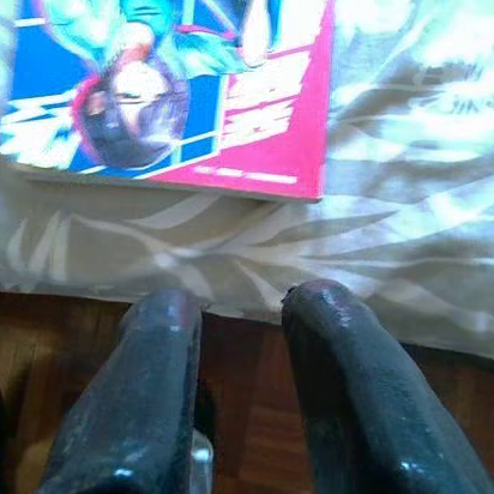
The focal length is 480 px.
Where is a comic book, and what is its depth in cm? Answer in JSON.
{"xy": [188, 91], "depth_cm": 26.1}
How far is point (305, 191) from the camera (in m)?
0.267
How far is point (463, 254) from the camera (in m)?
0.294
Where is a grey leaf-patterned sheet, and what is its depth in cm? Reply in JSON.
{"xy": [462, 214], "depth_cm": 28.9}
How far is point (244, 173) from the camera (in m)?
0.263
